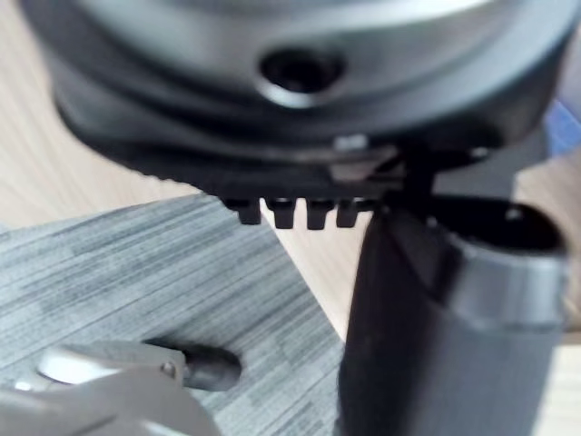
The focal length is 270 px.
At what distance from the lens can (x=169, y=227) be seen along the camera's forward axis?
573 mm

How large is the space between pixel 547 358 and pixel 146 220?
0.641 meters

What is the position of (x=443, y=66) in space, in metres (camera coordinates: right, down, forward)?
(0.023, -0.027, 0.043)

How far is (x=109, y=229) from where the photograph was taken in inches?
21.31

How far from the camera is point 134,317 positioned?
50.1cm

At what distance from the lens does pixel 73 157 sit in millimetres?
381

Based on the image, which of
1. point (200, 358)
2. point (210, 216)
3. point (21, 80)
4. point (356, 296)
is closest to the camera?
point (356, 296)

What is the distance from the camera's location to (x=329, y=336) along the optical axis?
58.8cm

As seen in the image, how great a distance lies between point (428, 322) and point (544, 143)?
2.32 inches

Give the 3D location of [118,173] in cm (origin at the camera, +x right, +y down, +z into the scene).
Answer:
(-30.5, -10.2, 44.8)

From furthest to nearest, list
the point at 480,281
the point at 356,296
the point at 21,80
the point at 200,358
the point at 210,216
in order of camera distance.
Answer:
the point at 210,216 → the point at 200,358 → the point at 21,80 → the point at 356,296 → the point at 480,281

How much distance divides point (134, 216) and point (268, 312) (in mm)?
341

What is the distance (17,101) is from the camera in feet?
0.917

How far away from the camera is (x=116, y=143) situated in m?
0.050

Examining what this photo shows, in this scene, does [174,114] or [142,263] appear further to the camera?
[142,263]

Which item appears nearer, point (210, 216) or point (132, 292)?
point (132, 292)

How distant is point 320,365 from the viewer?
0.563m

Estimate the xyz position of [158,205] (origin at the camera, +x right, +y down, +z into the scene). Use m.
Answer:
(-0.311, -0.063, 0.583)

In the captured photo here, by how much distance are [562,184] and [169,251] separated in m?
0.598

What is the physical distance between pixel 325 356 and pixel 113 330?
15.99 inches

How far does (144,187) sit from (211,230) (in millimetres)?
152

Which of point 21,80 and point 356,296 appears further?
point 21,80

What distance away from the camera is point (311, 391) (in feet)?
1.777
